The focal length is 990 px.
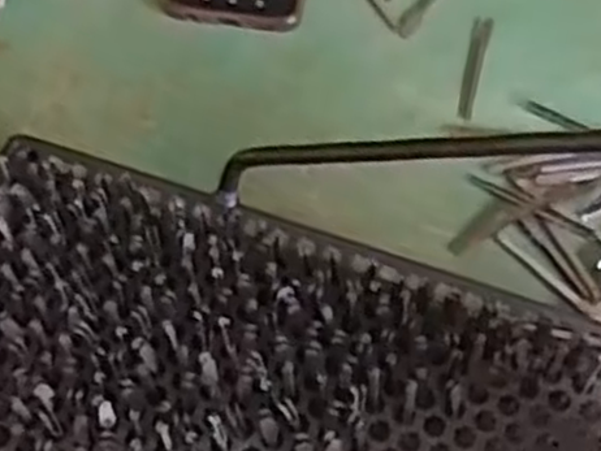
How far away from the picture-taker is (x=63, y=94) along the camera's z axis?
51.9cm

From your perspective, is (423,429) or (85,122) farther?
(85,122)

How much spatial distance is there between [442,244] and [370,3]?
153mm

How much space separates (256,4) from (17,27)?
131 millimetres

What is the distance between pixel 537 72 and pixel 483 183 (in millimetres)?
80

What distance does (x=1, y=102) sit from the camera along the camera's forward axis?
0.514m

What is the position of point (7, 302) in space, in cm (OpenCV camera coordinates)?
(-11.3, 2.9, 38.3)

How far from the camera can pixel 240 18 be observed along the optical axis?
536 millimetres

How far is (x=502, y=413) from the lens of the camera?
1.228 feet

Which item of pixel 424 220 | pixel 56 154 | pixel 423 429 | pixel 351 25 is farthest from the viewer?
pixel 351 25

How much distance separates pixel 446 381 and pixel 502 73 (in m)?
0.209

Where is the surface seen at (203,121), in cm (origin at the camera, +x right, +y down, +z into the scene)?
(-5.0, -5.4, 51.1)

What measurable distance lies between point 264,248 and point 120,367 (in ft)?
0.232

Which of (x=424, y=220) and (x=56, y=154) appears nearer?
(x=56, y=154)

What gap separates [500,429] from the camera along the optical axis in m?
0.372

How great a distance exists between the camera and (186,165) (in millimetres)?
501

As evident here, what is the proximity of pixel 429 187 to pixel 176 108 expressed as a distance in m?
0.138

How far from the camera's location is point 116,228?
393mm

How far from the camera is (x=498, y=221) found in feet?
1.571

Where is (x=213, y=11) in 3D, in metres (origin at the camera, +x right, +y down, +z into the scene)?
(-0.047, -0.118, 0.536)

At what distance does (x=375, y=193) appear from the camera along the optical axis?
0.488m

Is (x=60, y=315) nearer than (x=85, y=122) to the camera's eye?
Yes

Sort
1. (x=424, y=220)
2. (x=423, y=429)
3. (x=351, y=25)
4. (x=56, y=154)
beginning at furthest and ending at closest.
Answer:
(x=351, y=25)
(x=424, y=220)
(x=56, y=154)
(x=423, y=429)
